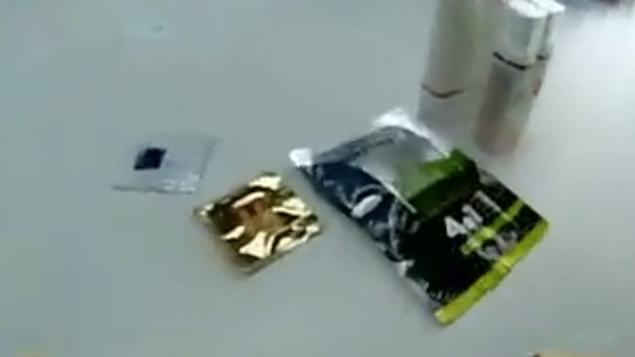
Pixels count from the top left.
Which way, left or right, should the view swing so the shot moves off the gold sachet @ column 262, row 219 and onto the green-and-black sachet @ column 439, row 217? right
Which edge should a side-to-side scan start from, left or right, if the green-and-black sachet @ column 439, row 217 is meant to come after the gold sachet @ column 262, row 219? left
